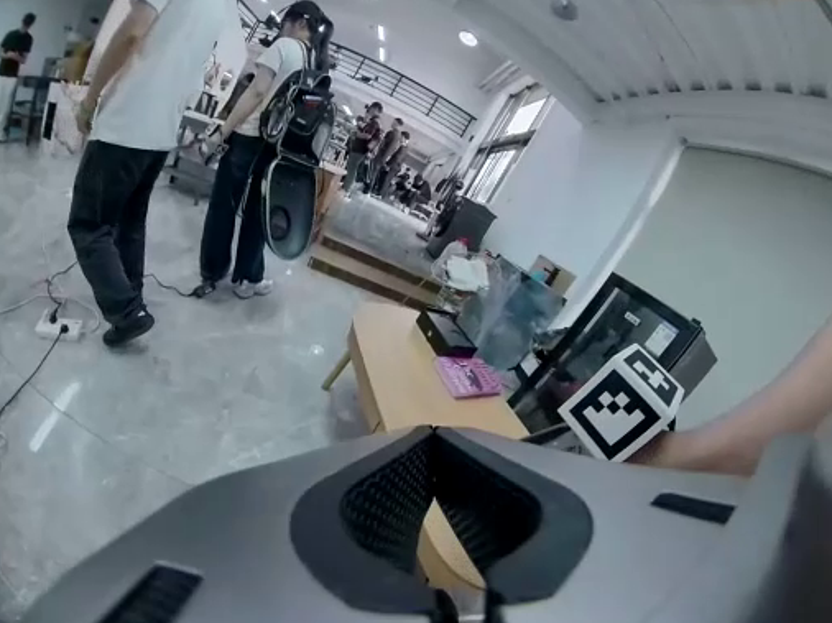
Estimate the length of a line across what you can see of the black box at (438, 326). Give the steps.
Actual size ~ 25.2 cm
Endpoints: (425, 309), (462, 358)
Size in pixels = sqrt((462 - 425)**2 + (358 - 309)**2) = 61 px
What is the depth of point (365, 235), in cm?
271.3
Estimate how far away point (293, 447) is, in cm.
75.5
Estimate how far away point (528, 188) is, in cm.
306.0
